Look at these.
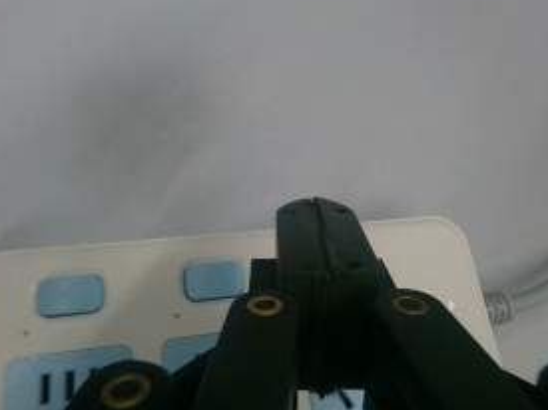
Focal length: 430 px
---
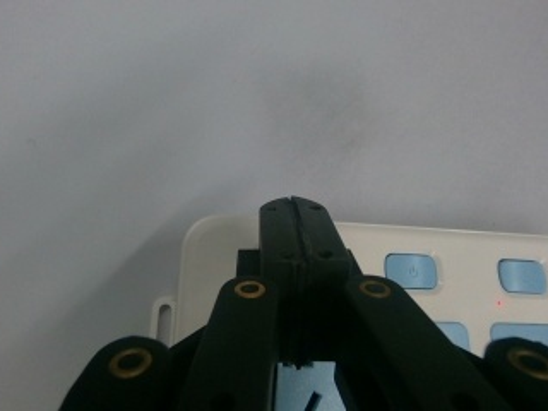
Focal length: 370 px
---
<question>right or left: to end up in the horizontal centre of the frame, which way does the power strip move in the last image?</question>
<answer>left</answer>
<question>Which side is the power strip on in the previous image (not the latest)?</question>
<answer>left</answer>
